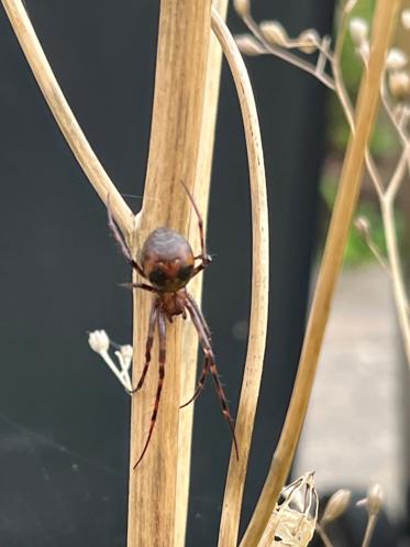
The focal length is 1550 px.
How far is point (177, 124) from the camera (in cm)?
13.8
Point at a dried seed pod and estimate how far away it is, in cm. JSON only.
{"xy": [294, 515], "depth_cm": 16.2}
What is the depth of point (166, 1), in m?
0.136
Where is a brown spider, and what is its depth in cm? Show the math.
Location: (172, 302)
Edge pixels: (183, 183), (237, 456)
Apparent size = √((237 - 183)² + (456 - 183)²) = 278 px
Real size ≈ 2.7 cm
Distance = focal length × real size / apparent size = 1550 × 2.7 / 278 = 15.1 cm
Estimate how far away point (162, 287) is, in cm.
14.8
